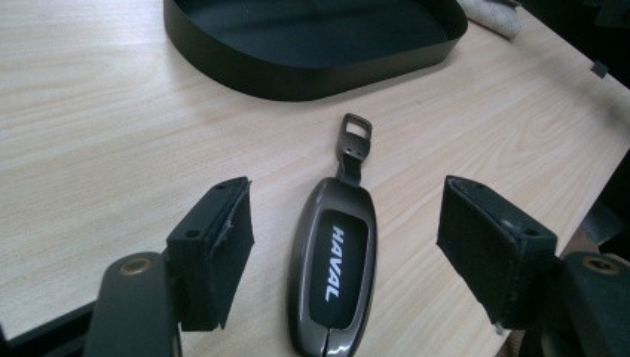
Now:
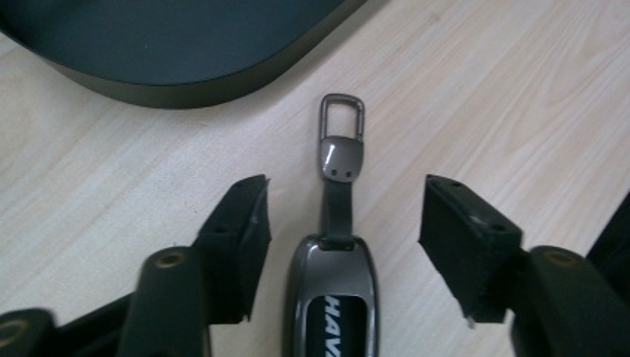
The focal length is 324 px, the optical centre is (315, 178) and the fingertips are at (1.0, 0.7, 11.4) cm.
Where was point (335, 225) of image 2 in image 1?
[348, 177]
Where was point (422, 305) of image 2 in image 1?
[413, 269]
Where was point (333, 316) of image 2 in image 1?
[338, 241]
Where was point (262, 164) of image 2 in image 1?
[297, 139]
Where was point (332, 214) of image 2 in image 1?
[346, 172]
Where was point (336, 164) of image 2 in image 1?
[351, 146]
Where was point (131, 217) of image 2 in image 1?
[198, 141]
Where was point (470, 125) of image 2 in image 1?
[444, 162]
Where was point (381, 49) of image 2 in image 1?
[383, 106]
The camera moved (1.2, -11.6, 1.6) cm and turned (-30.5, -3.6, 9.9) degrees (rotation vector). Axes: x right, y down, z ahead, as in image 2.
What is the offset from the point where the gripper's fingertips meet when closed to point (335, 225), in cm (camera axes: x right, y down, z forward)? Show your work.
Same point in image 1: (348, 177)
Lens distortion: small
With the camera's turn undone = (348, 177) rotated by (30.5, 3.6, -9.9) degrees = (359, -24)
Disparity in y = -24 - 225 = -249 px
Pixels from centre = -24 - 178 = -202 px
Depth = (focal length * move down - pixels from centre * move ahead) / disparity = (324 * (-11.6) - (-202) * 1.6) / (-249) = (-3758.4 - (-323.2)) / (-249) = -3435.2 / (-249) = 13.8 cm
Right of the camera = (x - centre x) * depth / focal length = (335 - 315) * 13.8 / 324 = 0.9 cm
Down from the camera = (y - centre y) * depth / focal length = (225 - 178) * 13.8 / 324 = 2.0 cm
From the fingertips = (right, down, depth) - fingertips = (0.9, 2.0, 13.8) - (1.0, 0.7, 11.4) = (-0.1, 1.3, 2.4) cm
Between the fingers? no
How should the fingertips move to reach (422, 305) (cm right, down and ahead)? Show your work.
Same point in image 1: (413, 269)
Lens distortion: small
With the camera's turn undone = (413, 269) rotated by (30.5, 3.6, -9.9) degrees = (436, 72)
Disparity in y = 72 - 305 = -233 px
Pixels from centre = 72 - 178 = -106 px
Depth = (focal length * move down - pixels from centre * move ahead) / disparity = (324 * (-11.6) - (-106) * 1.6) / (-233) = (-3758.4 - (-169.6)) / (-233) = -3588.8 / (-233) = 15.4 cm
Right of the camera = (x - centre x) * depth / focal length = (422 - 315) * 15.4 / 324 = 5.1 cm
Down from the camera = (y - centre y) * depth / focal length = (305 - 178) * 15.4 / 324 = 6.0 cm
From the fingertips = (right, down, depth) - fingertips = (5.1, 6.0, 15.4) - (1.0, 0.7, 11.4) = (4.1, 5.3, 4.0) cm
Between the fingers? no
